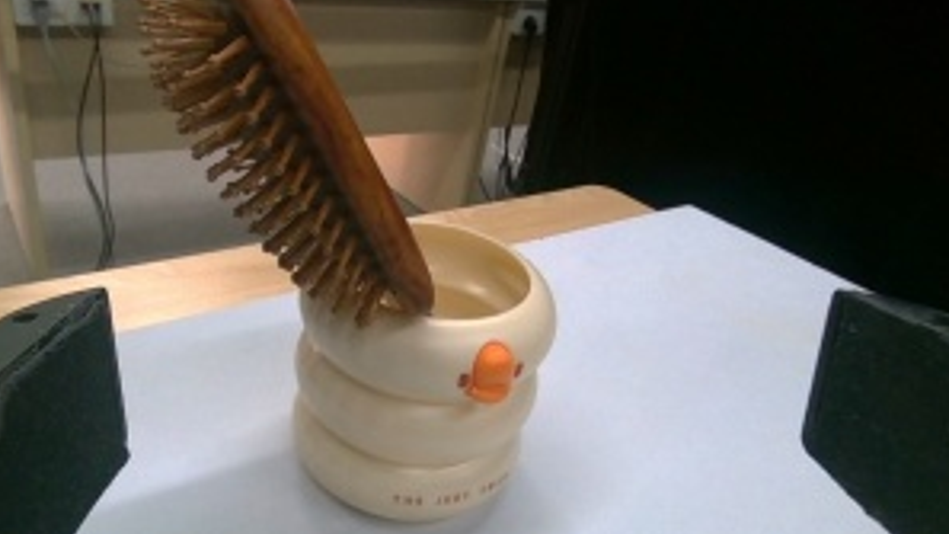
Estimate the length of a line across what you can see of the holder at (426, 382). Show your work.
True size ≈ 12.6 cm
Opposite edges: (366, 509), (454, 228)
Size in the image = √((454 - 366)² + (509 - 228)²) = 294 px
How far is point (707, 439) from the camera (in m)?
0.364
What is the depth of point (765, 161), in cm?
110.3
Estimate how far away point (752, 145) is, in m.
1.119
